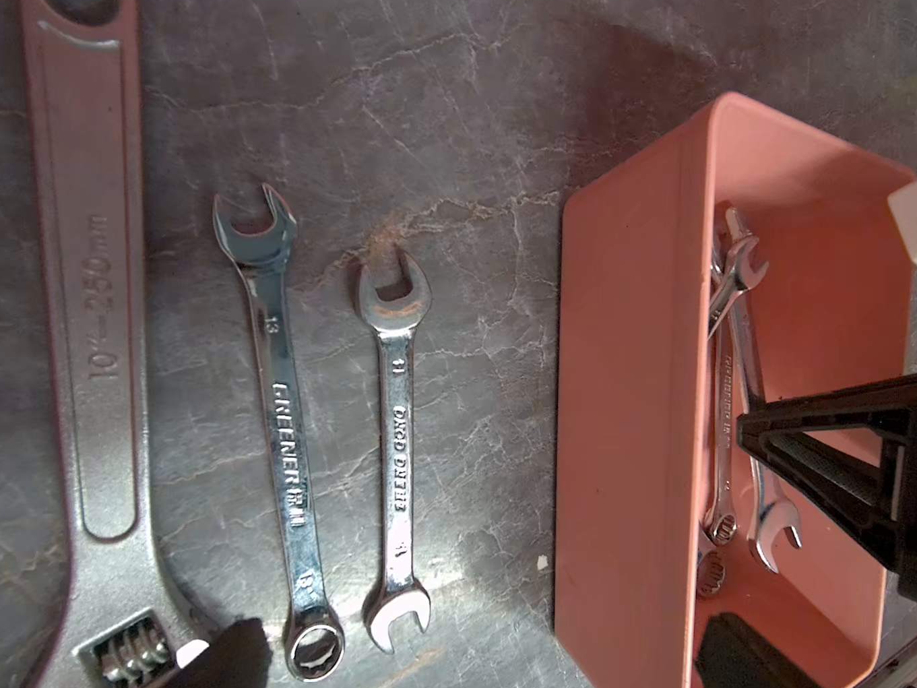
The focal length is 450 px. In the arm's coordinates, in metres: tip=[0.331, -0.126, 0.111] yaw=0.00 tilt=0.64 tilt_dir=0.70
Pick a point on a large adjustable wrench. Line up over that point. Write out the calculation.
Large adjustable wrench: at (87, 331)
Spot straight below the gripper: (362, 497)
Error right in the picture ≈ -0.080 m
Error up in the picture ≈ 0.061 m
Picture right, in the arm's axes = (cos(yaw), sin(yaw)) = (cos(0.00), sin(0.00)) = (1.000, 0.000)
Picture up, in the arm's axes = (-sin(yaw), cos(yaw)) = (0.000, 1.000)
Move = error right * picture right + error up * picture up = -0.080 * (1.000, 0.000) + 0.061 * (0.000, 1.000) = (-0.080, 0.061) m
Goal = tip + move = (0.331, -0.126) + (-0.080, 0.061) = (0.251, -0.065) m
Length of the move = sqrt((-0.080)^2 + 0.061^2) = 0.101 m
Lined up before the move (within 0.02 m)? 0.101 >= 0.02, so no
